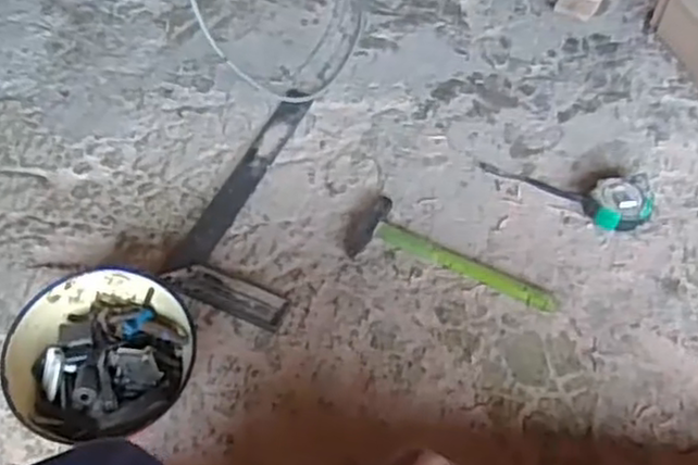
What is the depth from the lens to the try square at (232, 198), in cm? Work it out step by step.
Edges: (310, 96), (224, 314)
True span across the view ≈ 29.5 cm
Span in the image = √((310 - 224)² + (314 - 96)²) = 234 px
Focal length ≈ 750 px
Distance = focal length × true span / span in the image = 750 × 29.5 / 234 = 94.6 cm
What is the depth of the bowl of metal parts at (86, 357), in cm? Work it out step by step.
Edges: (0, 356), (194, 356)
True span across the view ≈ 19.7 cm
Span in the image = 194 - 0 = 194 px
Distance = focal length × true span / span in the image = 750 × 19.7 / 194 = 76.2 cm
